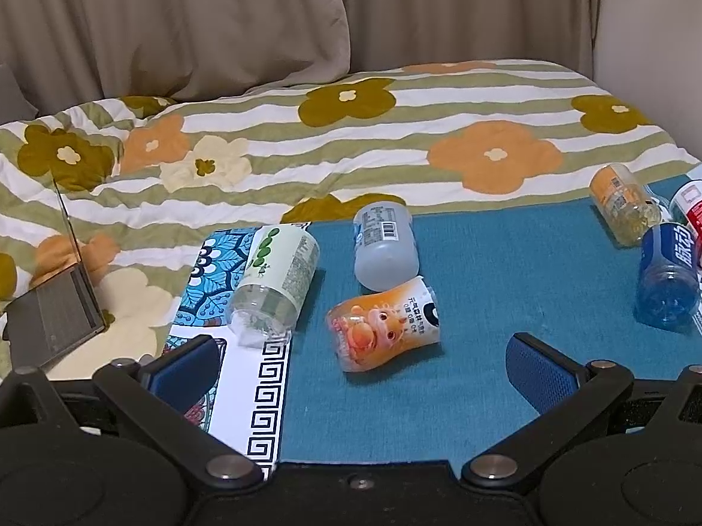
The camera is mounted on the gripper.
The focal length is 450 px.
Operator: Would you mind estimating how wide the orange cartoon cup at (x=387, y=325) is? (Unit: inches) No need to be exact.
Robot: Something like 2 in.
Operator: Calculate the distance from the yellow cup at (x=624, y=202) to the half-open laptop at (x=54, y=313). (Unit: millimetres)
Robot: About 946 mm apart.
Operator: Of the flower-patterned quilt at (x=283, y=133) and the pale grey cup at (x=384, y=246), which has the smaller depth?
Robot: The pale grey cup is nearer.
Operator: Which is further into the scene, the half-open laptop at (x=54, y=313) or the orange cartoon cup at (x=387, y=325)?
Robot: Farther: the half-open laptop
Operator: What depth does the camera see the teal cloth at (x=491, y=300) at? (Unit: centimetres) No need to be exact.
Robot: Somewhere near 41 cm.
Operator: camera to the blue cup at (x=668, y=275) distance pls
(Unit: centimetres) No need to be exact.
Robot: Maybe 32 cm.
